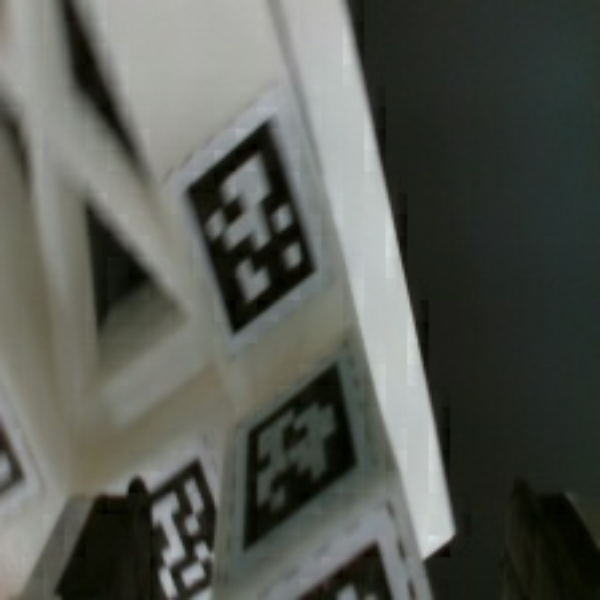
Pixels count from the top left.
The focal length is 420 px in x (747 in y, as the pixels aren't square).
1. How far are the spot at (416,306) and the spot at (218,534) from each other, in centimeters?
14.4 cm
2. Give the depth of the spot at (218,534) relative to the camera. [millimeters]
74 mm
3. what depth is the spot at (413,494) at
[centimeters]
19.5 cm
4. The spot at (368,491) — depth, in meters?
0.064 m
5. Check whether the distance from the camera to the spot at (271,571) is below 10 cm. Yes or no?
yes
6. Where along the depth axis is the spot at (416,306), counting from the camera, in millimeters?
199 mm
